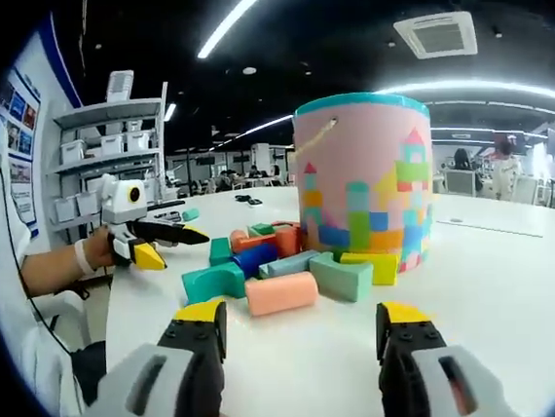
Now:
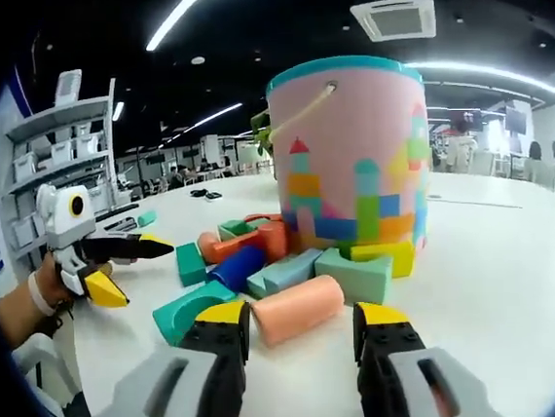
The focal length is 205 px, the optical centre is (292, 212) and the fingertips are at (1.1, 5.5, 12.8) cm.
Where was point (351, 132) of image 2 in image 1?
[347, 159]
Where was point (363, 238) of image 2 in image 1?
[355, 246]
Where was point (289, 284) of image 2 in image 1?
[283, 273]
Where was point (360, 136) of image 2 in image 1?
[355, 161]
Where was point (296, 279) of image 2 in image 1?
[290, 270]
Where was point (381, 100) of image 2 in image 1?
[372, 131]
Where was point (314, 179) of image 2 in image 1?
[319, 195]
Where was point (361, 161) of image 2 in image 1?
[355, 181]
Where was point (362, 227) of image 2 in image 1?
[354, 237]
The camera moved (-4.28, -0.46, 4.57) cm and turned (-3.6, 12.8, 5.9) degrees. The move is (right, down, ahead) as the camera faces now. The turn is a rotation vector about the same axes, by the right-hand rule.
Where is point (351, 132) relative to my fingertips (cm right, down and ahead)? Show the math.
In image 1: (347, 159)
Lens distortion: small
With the camera's turn undone = (347, 159) rotated by (3.6, -12.8, -5.9) degrees = (294, 144)
Shift in x = 294 - 351 = -57 px
Pixels from centre = 294 - 292 = 2 px
Depth = (focal length * move right - pixels from centre * move ahead) / shift = (205 * (-4.28) - 2 * 4.57) / (-57) = (-877.4 - 9.14) / (-57) = -886.54 / (-57) = 15.6 cm
Right of the camera: about 4.9 cm
Down from the camera: about -6.6 cm
From the fingertips = (right, down, depth) - fingertips = (4.9, -6.6, 15.6) - (1.1, 5.5, 12.8) = (3.8, -12.1, 2.8) cm
Would closing now pinch that exact spot? no
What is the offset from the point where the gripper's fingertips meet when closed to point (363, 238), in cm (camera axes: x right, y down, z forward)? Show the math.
In image 1: (355, 246)
Lens distortion: small
With the camera's turn undone = (355, 246) rotated by (3.6, -12.8, -5.9) degrees = (309, 228)
Shift in x = 309 - 363 = -54 px
Pixels from centre = 309 - 292 = 17 px
Depth = (focal length * move right - pixels from centre * move ahead) / shift = (205 * (-4.28) - 17 * 4.57) / (-54) = (-877.4 - 77.69) / (-54) = -955.09 / (-54) = 17.7 cm
Right of the camera: about 6.4 cm
Down from the camera: about 2.3 cm
From the fingertips = (right, down, depth) - fingertips = (6.4, 2.3, 17.7) - (1.1, 5.5, 12.8) = (5.3, -3.2, 4.9) cm
Would closing now pinch that exact spot? no
